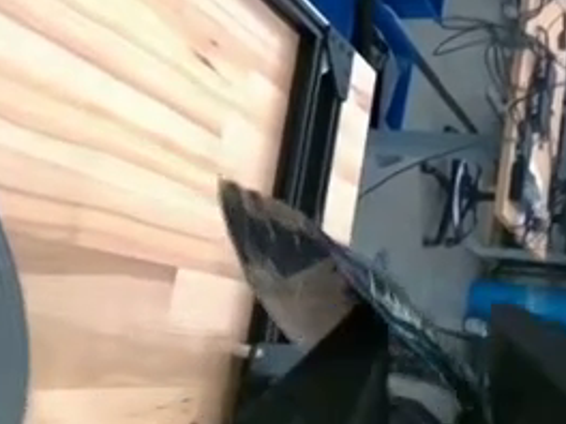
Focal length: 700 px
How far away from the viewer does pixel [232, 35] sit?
60.6 cm.
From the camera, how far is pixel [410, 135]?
255.8 cm.
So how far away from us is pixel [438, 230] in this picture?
389.9 cm.
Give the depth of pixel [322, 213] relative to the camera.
73.6 cm.
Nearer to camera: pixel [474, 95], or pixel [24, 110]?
Pixel [24, 110].
